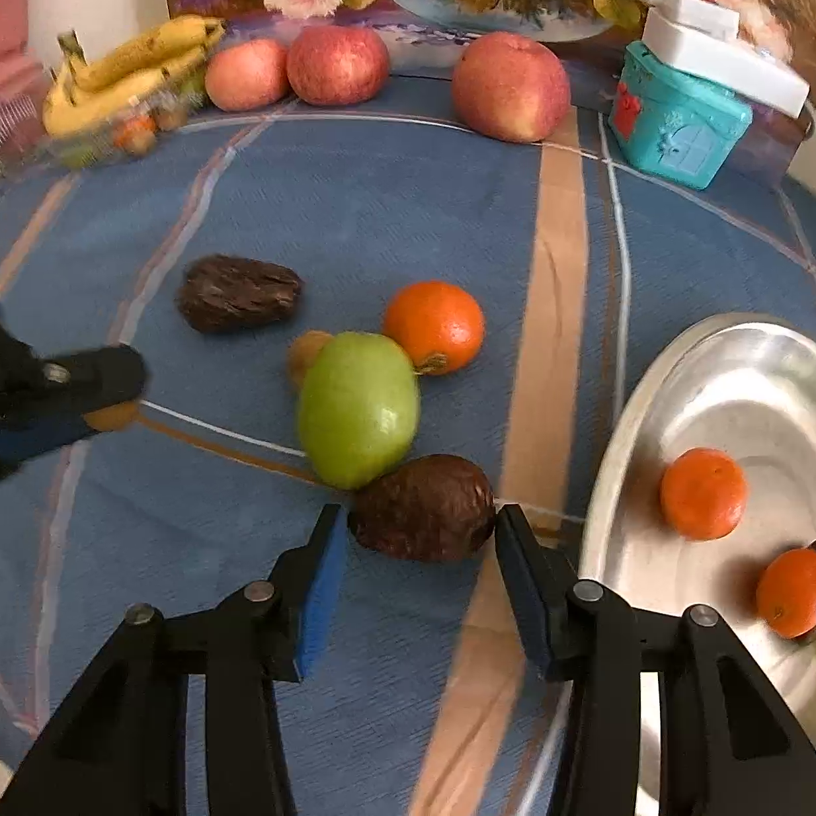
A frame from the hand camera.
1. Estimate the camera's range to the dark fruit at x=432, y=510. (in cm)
approximately 11.4 centimetres
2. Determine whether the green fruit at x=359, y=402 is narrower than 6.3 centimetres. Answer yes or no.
yes
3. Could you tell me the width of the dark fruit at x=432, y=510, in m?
approximately 0.043 metres
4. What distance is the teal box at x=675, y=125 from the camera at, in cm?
approximately 16.3 centimetres
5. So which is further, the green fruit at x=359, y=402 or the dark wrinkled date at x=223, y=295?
the dark wrinkled date
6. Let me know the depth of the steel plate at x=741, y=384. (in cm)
approximately 14.7 centimetres
